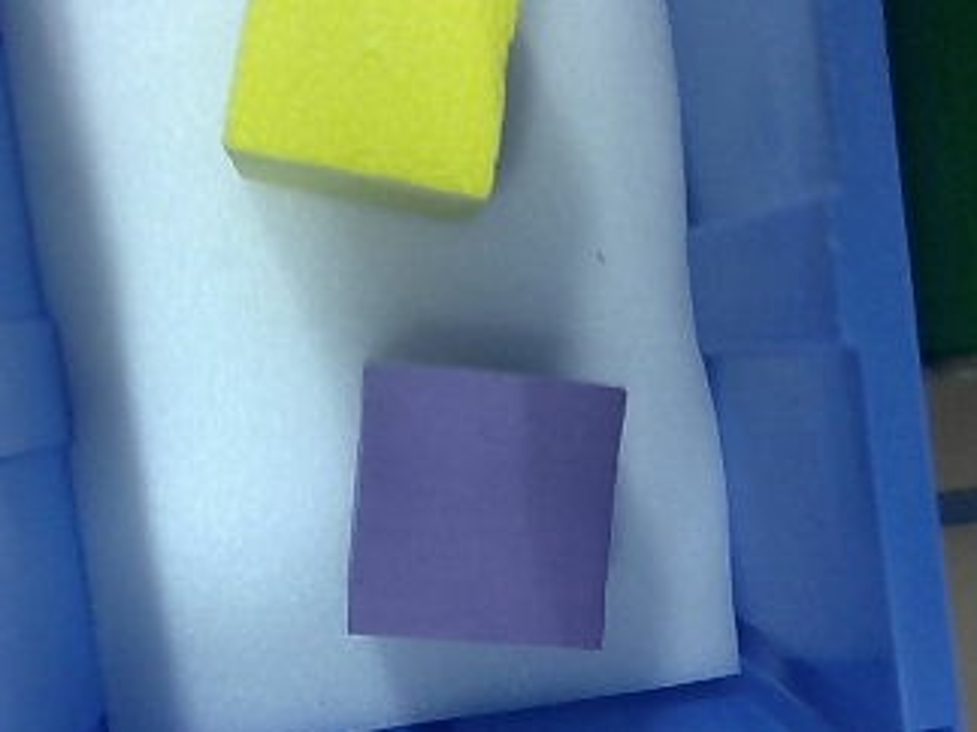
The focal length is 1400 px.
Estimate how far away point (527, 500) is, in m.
0.31
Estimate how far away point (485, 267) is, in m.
0.37
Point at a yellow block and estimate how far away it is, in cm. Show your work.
Pixel: (379, 31)
Edges: (250, 10), (505, 62)
Apparent size = sqrt((505 - 250)^2 + (62 - 10)^2) = 260 px
Real size ≈ 5.7 cm
Distance = focal length * real size / apparent size = 1400 * 5.7 / 260 = 30.7 cm
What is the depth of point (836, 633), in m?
0.30
